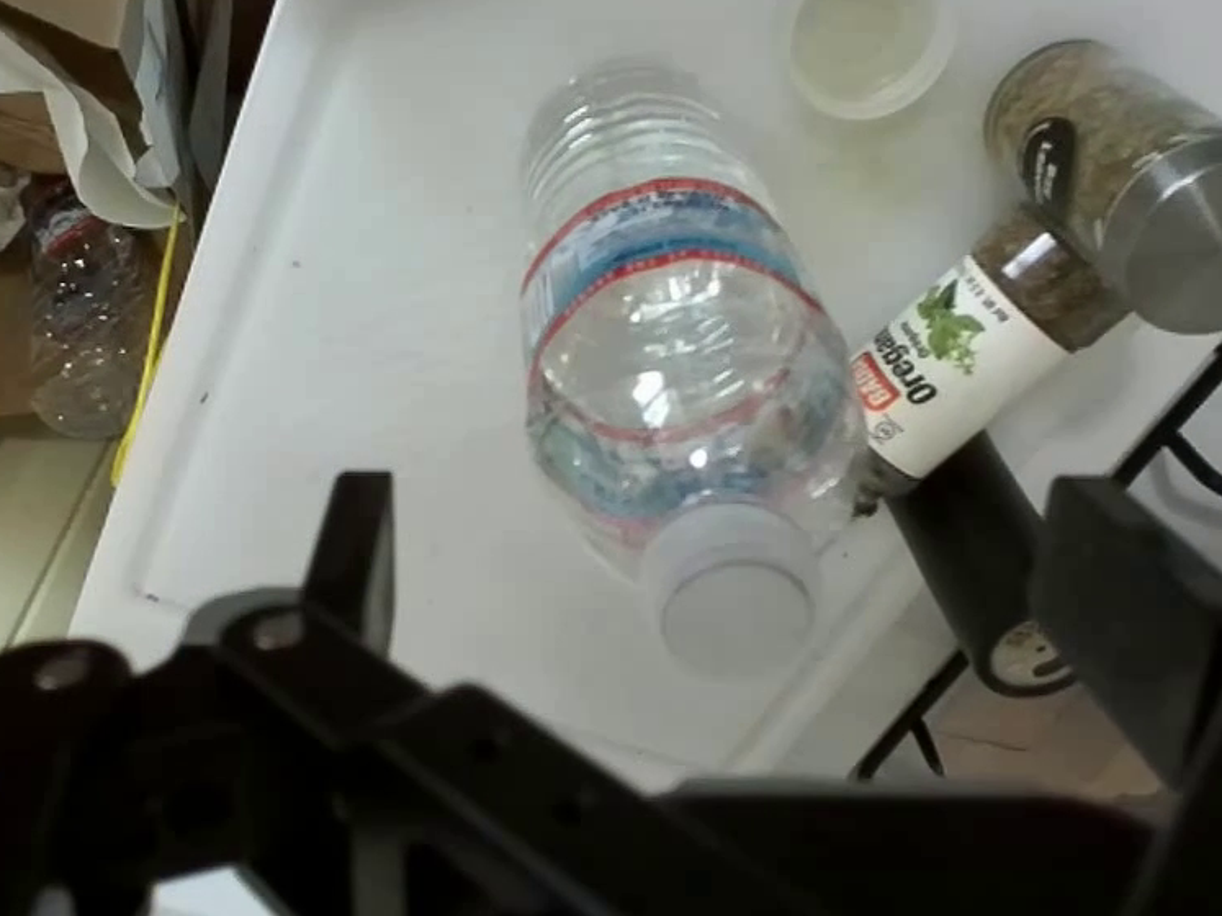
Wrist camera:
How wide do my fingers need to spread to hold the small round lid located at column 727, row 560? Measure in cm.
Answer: Just about 2.4 cm.
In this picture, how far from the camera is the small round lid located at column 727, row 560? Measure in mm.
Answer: Somewhere near 180 mm.
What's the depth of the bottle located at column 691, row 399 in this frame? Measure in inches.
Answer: Somewhere near 8.1 in.
